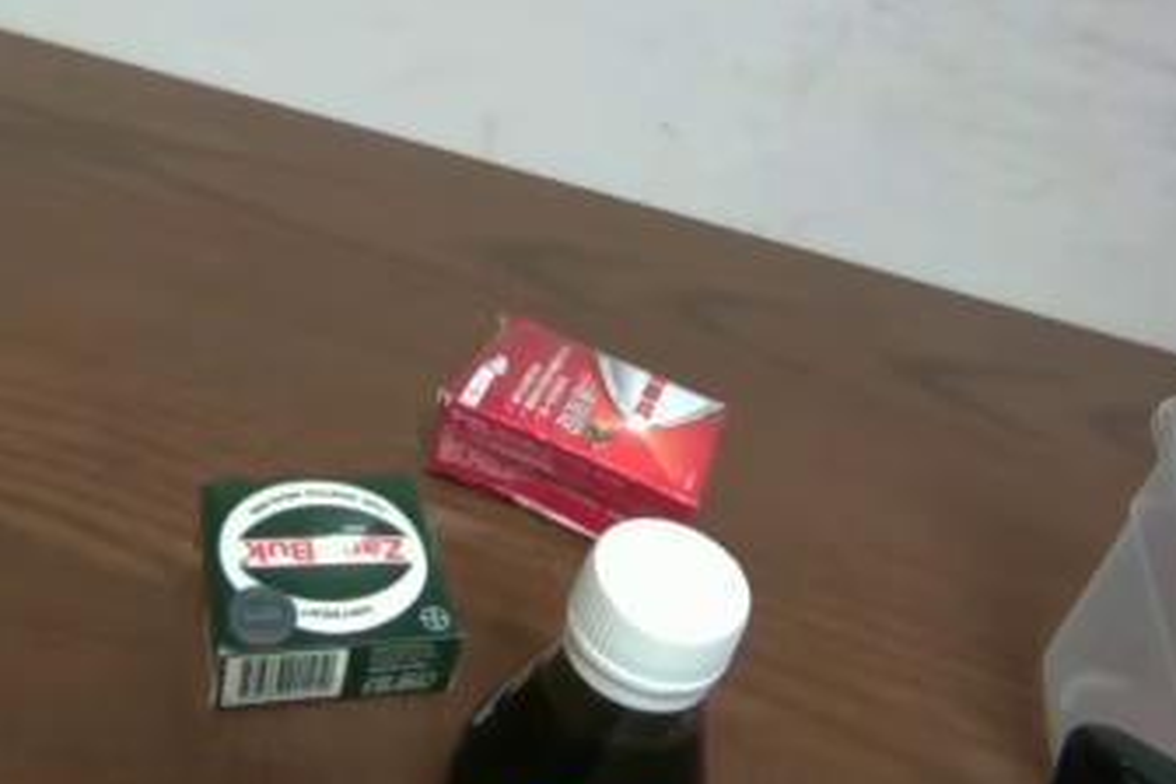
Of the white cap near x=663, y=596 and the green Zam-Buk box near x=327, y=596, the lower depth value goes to the white cap.
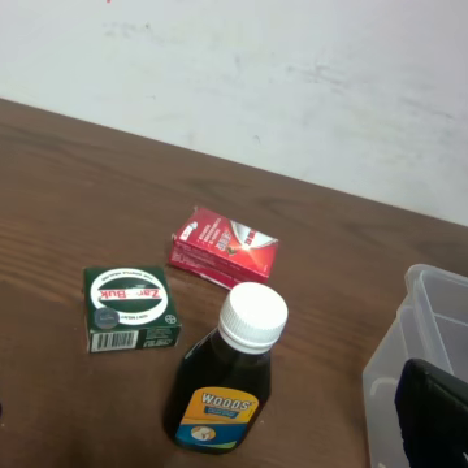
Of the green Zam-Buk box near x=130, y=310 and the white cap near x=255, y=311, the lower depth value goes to the white cap.
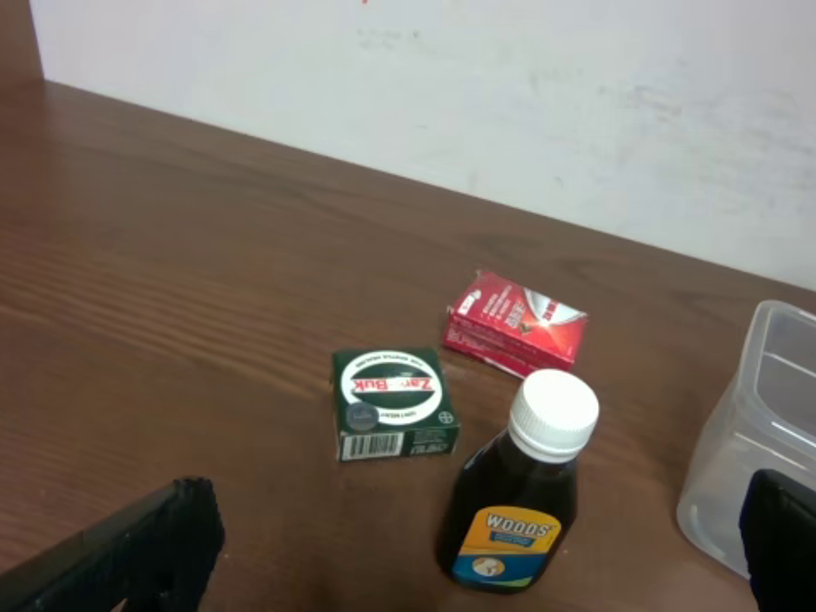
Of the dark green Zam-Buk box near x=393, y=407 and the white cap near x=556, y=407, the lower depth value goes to the white cap.
